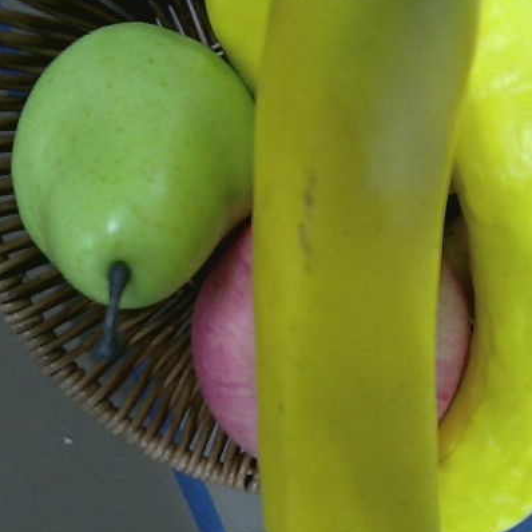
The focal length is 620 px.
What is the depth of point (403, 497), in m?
0.132
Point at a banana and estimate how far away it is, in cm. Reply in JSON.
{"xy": [366, 58], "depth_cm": 12.2}
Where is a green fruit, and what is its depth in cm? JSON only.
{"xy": [131, 157], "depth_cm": 13.9}
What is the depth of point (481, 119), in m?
0.134
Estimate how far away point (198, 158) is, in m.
0.148
